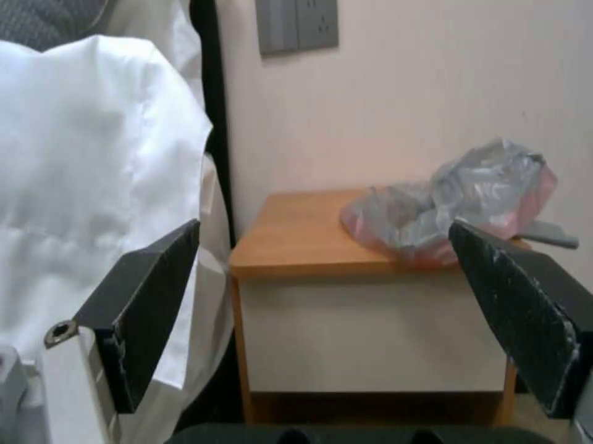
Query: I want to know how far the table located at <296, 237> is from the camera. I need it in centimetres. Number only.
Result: 46.2
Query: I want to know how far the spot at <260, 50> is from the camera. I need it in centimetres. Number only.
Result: 64.5
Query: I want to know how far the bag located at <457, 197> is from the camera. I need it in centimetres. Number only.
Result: 37.5
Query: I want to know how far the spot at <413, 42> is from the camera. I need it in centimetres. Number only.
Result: 62.2
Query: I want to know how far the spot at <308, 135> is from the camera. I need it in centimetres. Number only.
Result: 68.0
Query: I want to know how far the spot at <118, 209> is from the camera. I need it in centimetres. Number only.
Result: 14.0
